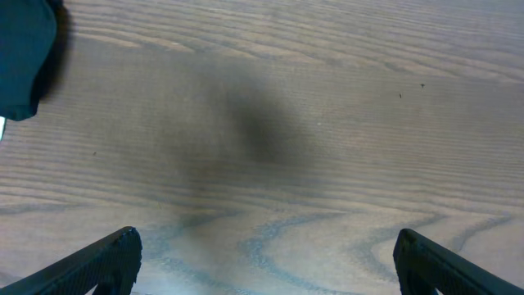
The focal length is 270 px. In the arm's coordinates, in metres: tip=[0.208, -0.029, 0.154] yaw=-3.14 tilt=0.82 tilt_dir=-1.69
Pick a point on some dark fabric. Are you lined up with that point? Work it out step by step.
Dark fabric: pixel (28, 20)
Going straight down, the gripper lands at: (239, 244)
Offset right in the picture: about -0.226 m
Offset up in the picture: about 0.210 m
Picture right, in the arm's axes = (cos(yaw), sin(yaw)) = (cos(-3.14), sin(-3.14)) = (-1.000, -0.002)
Picture up, in the arm's axes = (-sin(yaw), cos(yaw)) = (0.002, -1.000)
Move = offset right * picture right + offset up * picture up = -0.226 * (-1.000, -0.002) + 0.210 * (0.002, -1.000) = (0.226, -0.210) m
Target = tip + move = (0.208, -0.029) + (0.226, -0.210) = (0.434, -0.239) m
Distance to move = sqrt(0.226^2 + (-0.210)^2) = 0.309 m
Lined up (within 0.02 m)? 0.309 >= 0.02, so no
